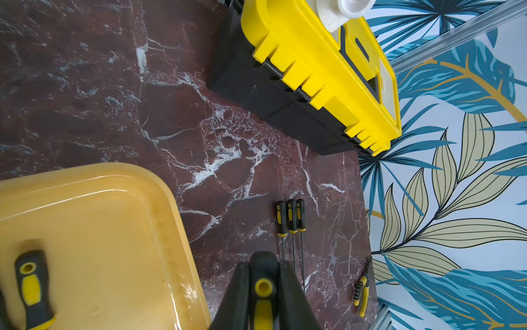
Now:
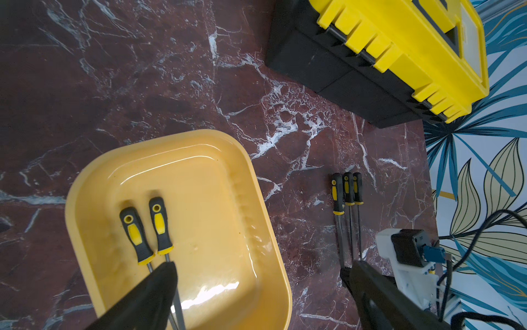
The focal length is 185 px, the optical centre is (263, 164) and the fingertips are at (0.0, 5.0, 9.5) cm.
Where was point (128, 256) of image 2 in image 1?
out of view
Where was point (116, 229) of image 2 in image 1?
out of view
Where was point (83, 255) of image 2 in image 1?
out of view
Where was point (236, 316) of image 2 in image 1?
out of view
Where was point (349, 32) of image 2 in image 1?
[285, 70]
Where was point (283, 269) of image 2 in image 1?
[209, 322]
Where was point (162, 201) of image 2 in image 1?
[42, 256]
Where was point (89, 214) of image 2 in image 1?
out of view
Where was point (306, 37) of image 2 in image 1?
[244, 67]
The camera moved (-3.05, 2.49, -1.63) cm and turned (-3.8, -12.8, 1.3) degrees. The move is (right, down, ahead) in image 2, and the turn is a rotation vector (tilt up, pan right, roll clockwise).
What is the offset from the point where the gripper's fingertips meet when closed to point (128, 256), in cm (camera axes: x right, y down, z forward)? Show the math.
Same point in image 1: out of view, so can't triangulate
Estimated depth ≈ 20.2 cm
Right of the camera ≈ -14.8 cm
Down from the camera ≈ 9.5 cm
From the fingertips = (right, down, depth) - fingertips = (-14.8, 9.5, 20.2) - (0.0, 5.0, 9.5) = (-14.8, 4.5, 10.7) cm
Between the fingers? no
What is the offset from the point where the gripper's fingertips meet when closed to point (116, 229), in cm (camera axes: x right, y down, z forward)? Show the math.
Same point in image 1: out of view, so can't triangulate
Estimated depth ≈ 20.0 cm
Right of the camera ≈ -15.9 cm
Down from the camera ≈ 6.6 cm
From the fingertips = (right, down, depth) - fingertips = (-15.9, 6.6, 20.0) - (0.0, 5.0, 9.5) = (-15.9, 1.6, 10.5) cm
Between the fingers? no
